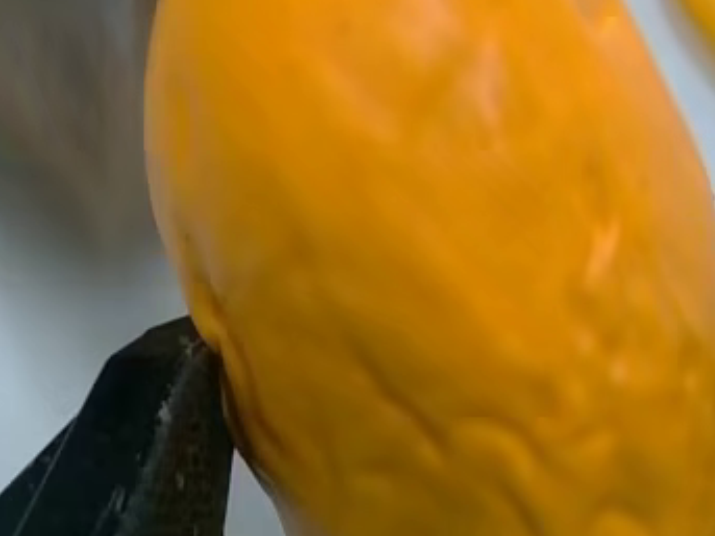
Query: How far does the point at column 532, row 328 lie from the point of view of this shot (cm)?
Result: 6.3 cm
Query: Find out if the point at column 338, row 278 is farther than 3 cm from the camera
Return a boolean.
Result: True
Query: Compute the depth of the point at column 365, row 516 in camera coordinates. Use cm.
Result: 7.2 cm
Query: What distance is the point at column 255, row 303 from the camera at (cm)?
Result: 7.2 cm
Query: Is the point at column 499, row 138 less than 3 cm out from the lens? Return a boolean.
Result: False
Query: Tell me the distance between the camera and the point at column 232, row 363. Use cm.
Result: 7.9 cm
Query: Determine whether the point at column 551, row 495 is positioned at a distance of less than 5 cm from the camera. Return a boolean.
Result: False
